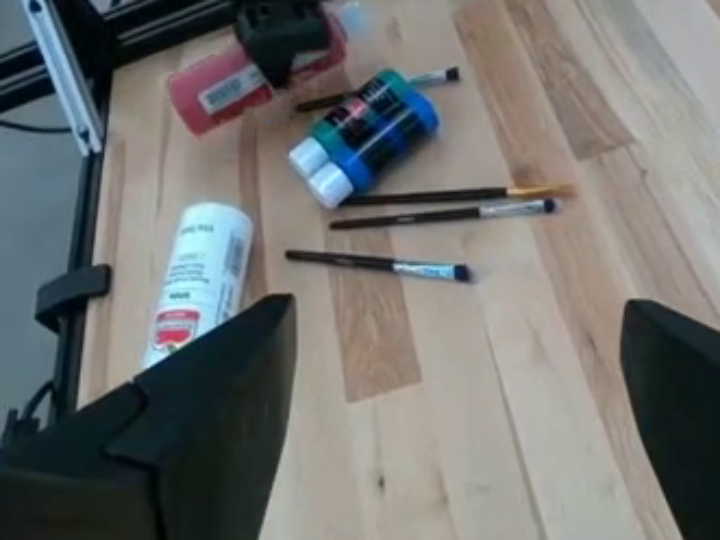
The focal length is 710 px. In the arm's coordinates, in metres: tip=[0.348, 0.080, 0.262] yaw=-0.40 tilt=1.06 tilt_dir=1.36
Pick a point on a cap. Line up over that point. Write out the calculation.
Cap: pixel (329, 183)
Going straight down, the gripper lands: below the picture
Gap right in the picture ≈ -0.134 m
Gap up in the picture ≈ 0.254 m
Picture right, in the arm's axes = (cos(yaw), sin(yaw)) = (cos(-0.40), sin(-0.40)) = (0.921, -0.389)
Picture up, in the arm's axes = (-sin(yaw), cos(yaw)) = (0.389, 0.921)
Move = gap right * picture right + gap up * picture up = -0.134 * (0.921, -0.389) + 0.254 * (0.389, 0.921) = (-0.025, 0.286) m
New position = tip + move = (0.348, 0.080) + (-0.025, 0.286) = (0.323, 0.366) m
Length of the move = sqrt((-0.025)^2 + 0.286^2) = 0.287 m
Lined up to begin with (within 0.02 m)? 0.287 >= 0.02, so no
